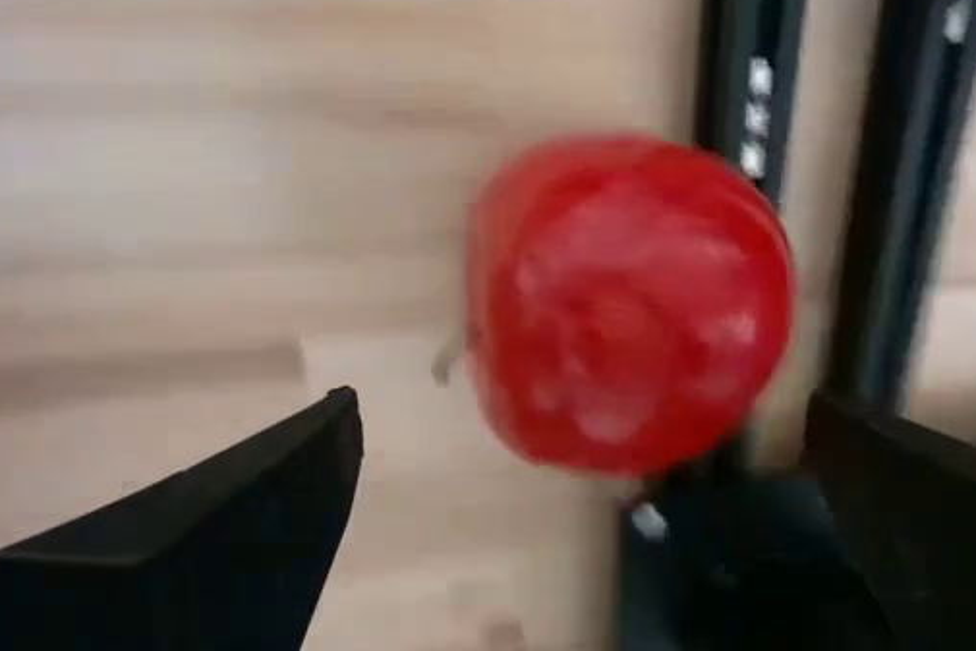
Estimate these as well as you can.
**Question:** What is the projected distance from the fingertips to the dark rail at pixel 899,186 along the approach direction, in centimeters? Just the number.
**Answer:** 9

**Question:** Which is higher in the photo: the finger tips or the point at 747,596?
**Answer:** the finger tips

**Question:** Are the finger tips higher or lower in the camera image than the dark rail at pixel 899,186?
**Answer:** lower

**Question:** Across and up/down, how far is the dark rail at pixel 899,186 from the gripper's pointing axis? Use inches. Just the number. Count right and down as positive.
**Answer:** [+4, -1]

